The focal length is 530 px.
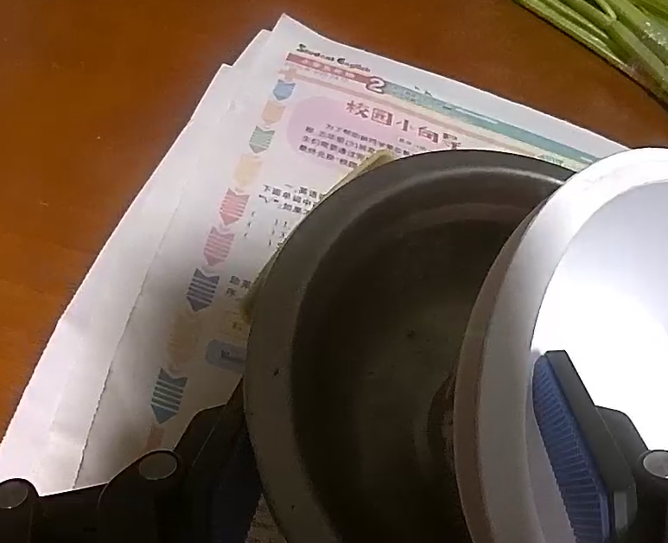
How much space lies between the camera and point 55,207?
0.609 ft

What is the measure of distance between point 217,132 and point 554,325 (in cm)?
16.4

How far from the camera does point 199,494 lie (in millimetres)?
80

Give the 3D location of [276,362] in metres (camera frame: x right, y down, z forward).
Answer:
(-0.012, 0.019, 0.108)

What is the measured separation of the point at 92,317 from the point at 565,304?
0.147m

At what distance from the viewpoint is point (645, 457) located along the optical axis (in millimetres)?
73

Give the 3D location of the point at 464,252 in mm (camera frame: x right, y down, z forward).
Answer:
(34, -5, 137)

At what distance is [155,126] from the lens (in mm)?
220

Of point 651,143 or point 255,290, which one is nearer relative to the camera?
point 255,290

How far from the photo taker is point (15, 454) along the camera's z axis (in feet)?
0.447

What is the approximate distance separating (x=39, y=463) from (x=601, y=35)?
0.470 metres

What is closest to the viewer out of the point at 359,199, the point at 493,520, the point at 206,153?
the point at 493,520

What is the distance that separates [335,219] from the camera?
0.410 ft

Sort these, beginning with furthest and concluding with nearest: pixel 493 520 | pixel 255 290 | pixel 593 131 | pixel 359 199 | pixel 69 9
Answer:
pixel 593 131 > pixel 69 9 > pixel 255 290 > pixel 359 199 > pixel 493 520

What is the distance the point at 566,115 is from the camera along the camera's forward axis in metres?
0.313

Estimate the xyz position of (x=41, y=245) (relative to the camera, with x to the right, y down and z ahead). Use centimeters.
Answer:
(-10.9, -0.7, 17.7)

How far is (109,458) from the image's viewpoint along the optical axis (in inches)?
5.70

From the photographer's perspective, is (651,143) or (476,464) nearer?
(476,464)

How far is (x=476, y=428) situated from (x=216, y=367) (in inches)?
4.28

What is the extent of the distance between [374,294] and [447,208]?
0.097 ft

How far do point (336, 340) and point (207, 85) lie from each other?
169mm

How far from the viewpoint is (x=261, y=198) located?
0.213m

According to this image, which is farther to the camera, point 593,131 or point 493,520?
point 593,131
